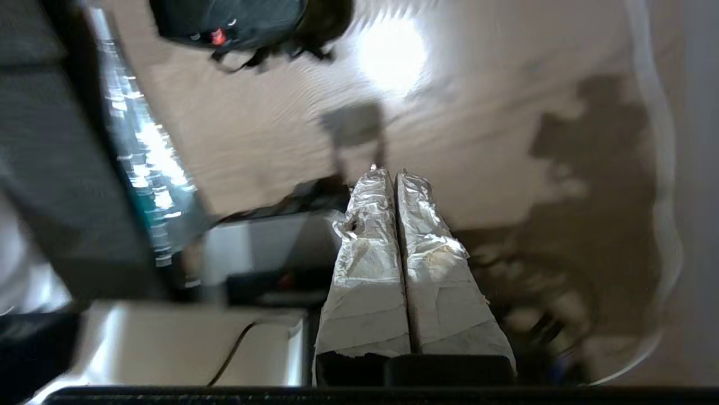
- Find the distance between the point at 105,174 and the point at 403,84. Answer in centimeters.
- 70.8 centimeters.
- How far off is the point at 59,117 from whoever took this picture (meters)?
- 0.762 meters.
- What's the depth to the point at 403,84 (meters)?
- 0.709 meters.
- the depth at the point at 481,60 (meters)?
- 0.658 meters.
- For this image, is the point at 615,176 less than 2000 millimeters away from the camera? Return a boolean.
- True
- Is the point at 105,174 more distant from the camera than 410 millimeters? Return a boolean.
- True
